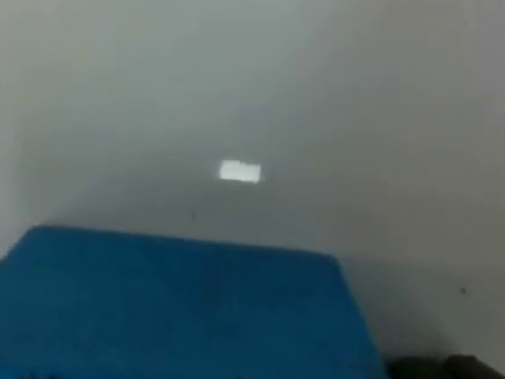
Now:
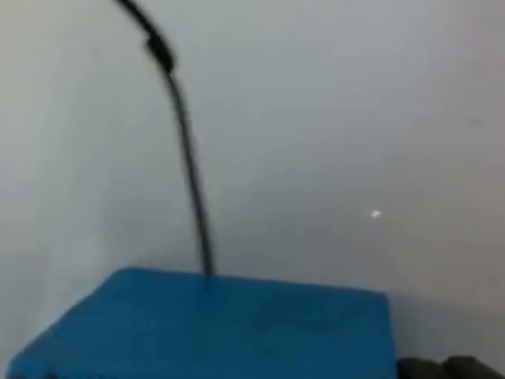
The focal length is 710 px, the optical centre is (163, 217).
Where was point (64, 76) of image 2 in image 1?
out of view
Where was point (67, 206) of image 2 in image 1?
out of view
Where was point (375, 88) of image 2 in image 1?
out of view
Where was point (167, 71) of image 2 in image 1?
out of view
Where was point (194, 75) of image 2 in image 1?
out of view
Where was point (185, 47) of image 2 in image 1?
out of view
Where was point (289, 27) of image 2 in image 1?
out of view
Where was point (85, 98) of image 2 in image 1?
out of view
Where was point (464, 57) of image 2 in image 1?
out of view
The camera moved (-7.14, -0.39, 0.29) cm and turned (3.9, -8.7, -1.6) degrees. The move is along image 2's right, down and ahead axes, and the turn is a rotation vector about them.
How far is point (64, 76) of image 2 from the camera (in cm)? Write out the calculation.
In image 1: out of view, so can't triangulate
Depth ≈ 14.0 cm
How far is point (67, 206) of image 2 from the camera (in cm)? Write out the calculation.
In image 1: out of view, so can't triangulate
Depth ≈ 14.5 cm
